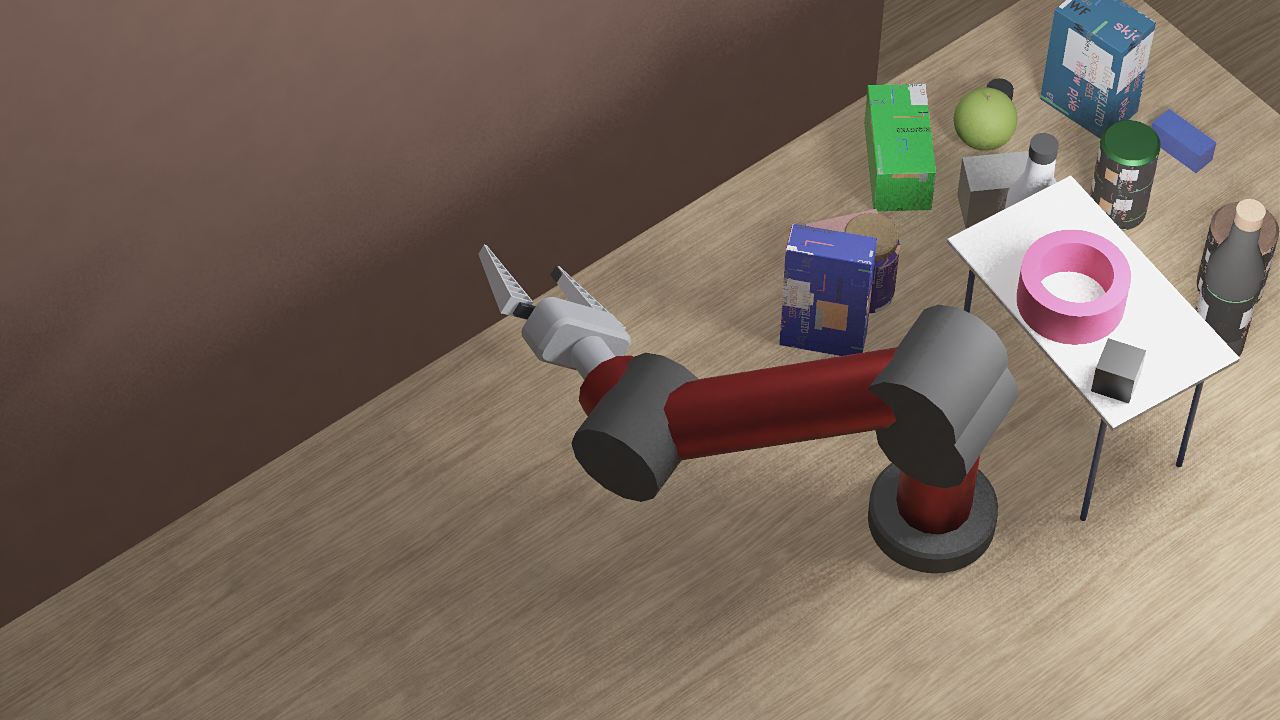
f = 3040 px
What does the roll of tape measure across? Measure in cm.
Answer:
Approximately 11cm.
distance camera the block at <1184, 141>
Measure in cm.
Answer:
Roughly 346cm.
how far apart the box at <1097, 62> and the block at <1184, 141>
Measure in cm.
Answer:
roughly 14cm
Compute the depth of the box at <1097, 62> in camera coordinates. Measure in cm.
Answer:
It's about 342cm away.
